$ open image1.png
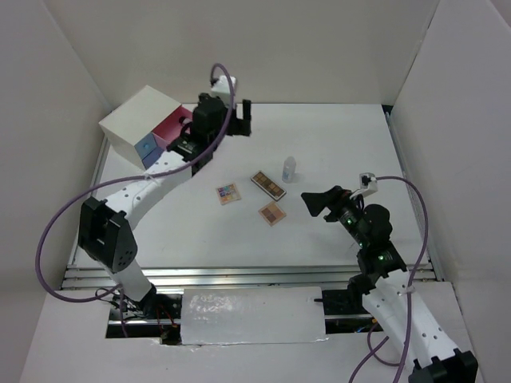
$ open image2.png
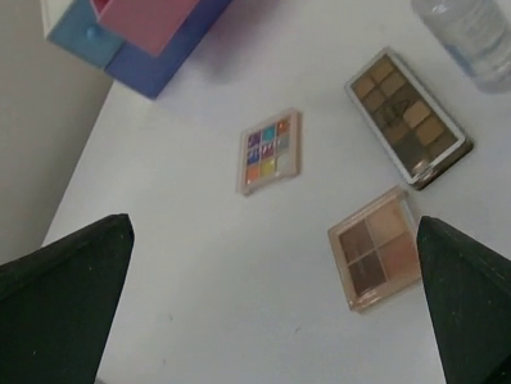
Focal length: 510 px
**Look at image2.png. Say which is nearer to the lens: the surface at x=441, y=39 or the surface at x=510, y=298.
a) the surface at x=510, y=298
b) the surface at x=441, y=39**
a

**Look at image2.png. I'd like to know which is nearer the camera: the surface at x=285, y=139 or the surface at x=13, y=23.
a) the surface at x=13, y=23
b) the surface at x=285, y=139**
b

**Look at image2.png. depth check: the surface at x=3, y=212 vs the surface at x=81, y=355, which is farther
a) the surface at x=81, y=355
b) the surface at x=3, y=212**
b

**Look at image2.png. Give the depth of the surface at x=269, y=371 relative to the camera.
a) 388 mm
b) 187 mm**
a

